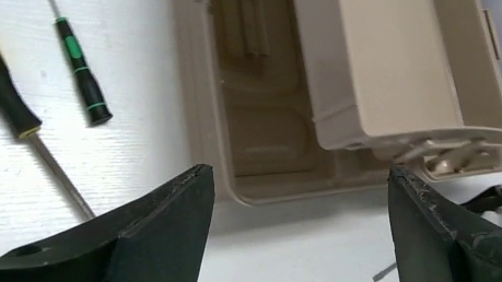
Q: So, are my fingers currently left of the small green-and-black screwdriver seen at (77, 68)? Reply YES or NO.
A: NO
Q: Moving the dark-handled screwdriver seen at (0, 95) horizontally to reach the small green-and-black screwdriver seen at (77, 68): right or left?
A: Right
